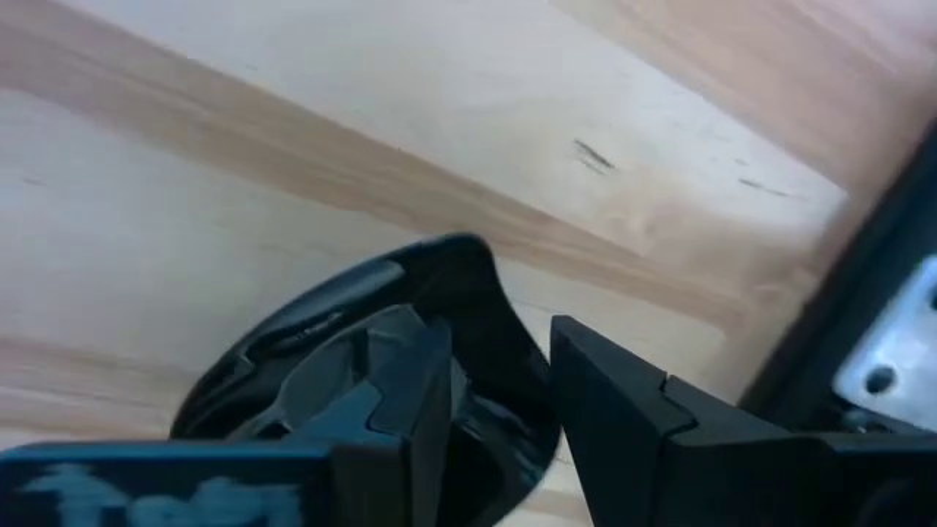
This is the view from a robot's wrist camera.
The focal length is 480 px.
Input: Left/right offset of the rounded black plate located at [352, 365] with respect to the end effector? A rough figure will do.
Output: Left: 37 mm
